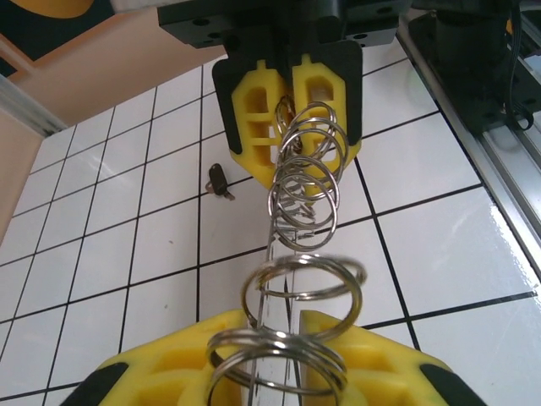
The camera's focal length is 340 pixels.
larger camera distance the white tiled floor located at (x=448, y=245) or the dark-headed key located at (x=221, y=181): The dark-headed key.
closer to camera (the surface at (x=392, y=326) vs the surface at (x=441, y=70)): The surface at (x=392, y=326).
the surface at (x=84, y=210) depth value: 0.521m.
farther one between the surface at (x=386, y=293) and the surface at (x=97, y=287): The surface at (x=97, y=287).
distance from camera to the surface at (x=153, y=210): 0.457m.
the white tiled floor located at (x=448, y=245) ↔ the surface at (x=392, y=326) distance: 0.084m.
